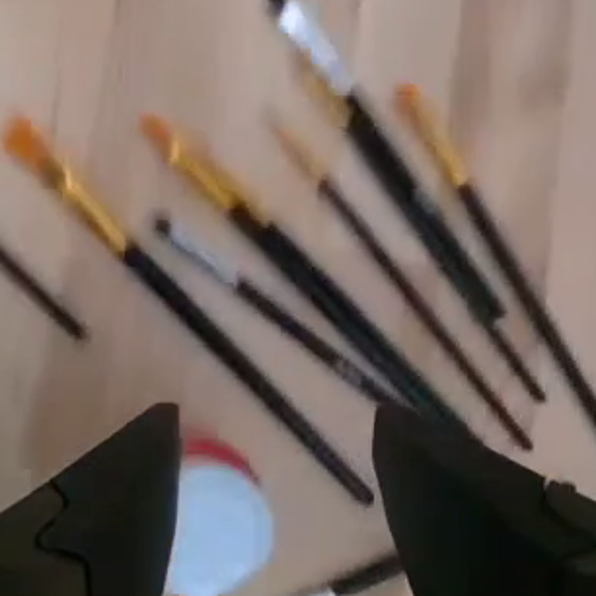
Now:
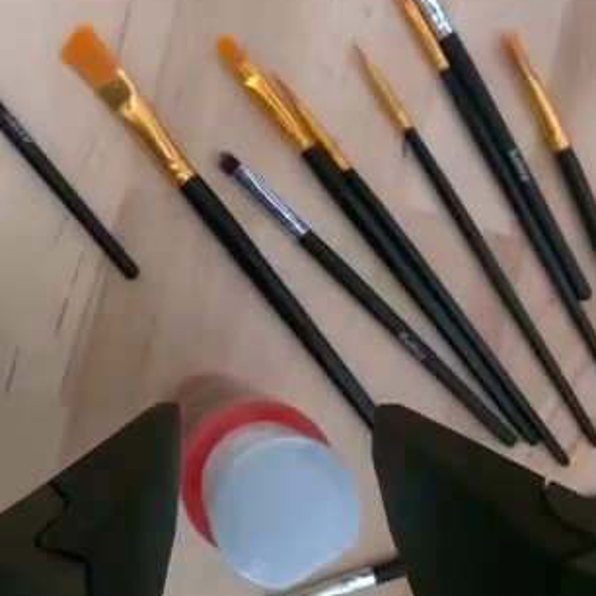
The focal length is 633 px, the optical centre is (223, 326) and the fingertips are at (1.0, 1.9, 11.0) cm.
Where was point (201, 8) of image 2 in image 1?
[124, 91]
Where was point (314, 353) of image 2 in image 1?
[255, 388]
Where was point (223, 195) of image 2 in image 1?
[158, 256]
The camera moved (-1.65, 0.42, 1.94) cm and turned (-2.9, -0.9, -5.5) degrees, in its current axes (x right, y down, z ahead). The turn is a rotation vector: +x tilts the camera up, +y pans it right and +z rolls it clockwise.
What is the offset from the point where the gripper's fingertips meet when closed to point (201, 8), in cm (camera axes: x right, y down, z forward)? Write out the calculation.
Match in image 1: (124, 91)
Lens distortion: small
Without the rotation = (124, 91) rotated by (2.9, 0.9, 5.5) degrees = (157, 46)
Disparity in x = 157 - 201 = -44 px
Pixels from centre = 157 - 223 = -66 px
Depth = (focal length × move right - pixels from centre × move ahead) / disparity = (633 × (-1.65) - (-66) × 1.94) / (-44) = (-1044.45 - (-128.04)) / (-44) = -916.41 / (-44) = 20.8 cm
Right of the camera = (x - centre x) × depth / focal length = (201 - 223) × 20.8 / 633 = -0.7 cm
Down from the camera = (y - centre y) × depth / focal length = (8 - 326) × 20.8 / 633 = -10.4 cm
From the fingertips = (right, down, depth) - fingertips = (-0.7, -10.4, 20.8) - (1.0, 1.9, 11.0) = (-1.7, -12.3, 9.8) cm
Between the fingers? no
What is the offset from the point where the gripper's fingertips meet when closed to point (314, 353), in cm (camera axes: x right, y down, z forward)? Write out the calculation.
Match in image 1: (255, 388)
Lens distortion: small
Without the rotation = (255, 388) rotated by (2.9, 0.9, 5.5) degrees = (260, 359)
Disparity in x = 260 - 314 = -54 px
Pixels from centre = 260 - 223 = 37 px
Depth = (focal length × move right - pixels from centre × move ahead) / disparity = (633 × (-1.65) - 37 × 1.94) / (-54) = (-1044.45 - 71.78) / (-54) = -1116.23 / (-54) = 20.7 cm
Right of the camera = (x - centre x) × depth / focal length = (314 - 223) × 20.7 / 633 = 3.0 cm
Down from the camera = (y - centre y) × depth / focal length = (353 - 326) × 20.7 / 633 = 0.9 cm
From the fingertips = (right, down, depth) - fingertips = (3.0, 0.9, 20.7) - (1.0, 1.9, 11.0) = (2.0, -1.0, 9.7) cm
Between the fingers? no
